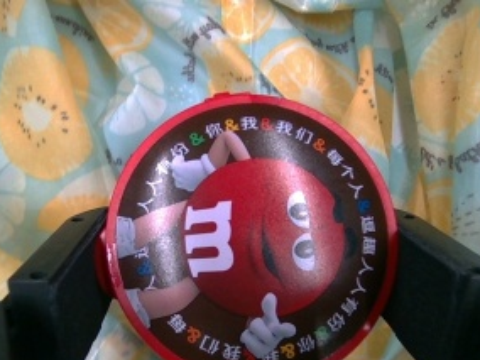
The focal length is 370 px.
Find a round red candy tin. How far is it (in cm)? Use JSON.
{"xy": [250, 227], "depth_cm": 8.1}
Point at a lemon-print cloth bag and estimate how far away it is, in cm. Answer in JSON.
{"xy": [12, 93], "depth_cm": 13.5}
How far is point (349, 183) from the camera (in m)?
0.081
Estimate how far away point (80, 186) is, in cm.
13.6
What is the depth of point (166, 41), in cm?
15.0
